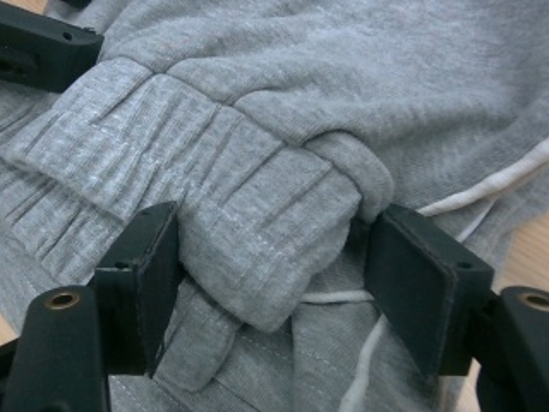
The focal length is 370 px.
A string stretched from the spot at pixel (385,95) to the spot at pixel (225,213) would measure 5 cm.
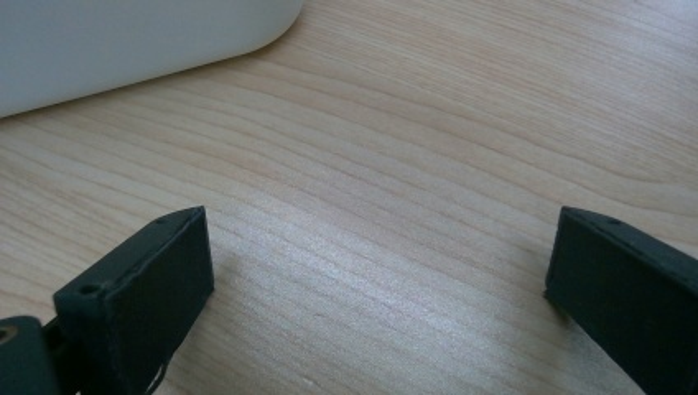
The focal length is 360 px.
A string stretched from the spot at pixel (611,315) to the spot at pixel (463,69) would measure 10 cm.
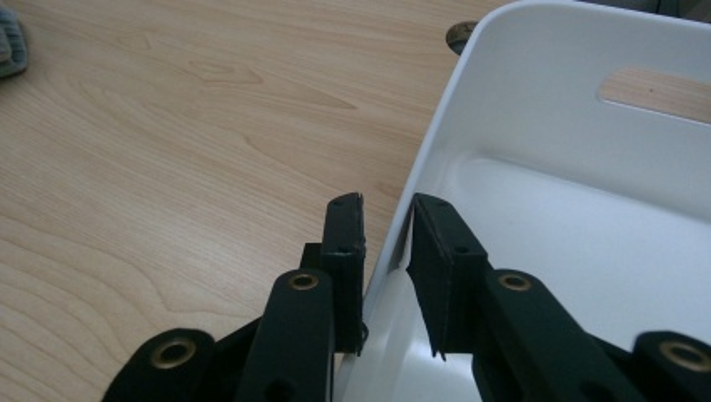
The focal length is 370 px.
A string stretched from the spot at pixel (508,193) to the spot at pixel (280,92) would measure 16 cm.
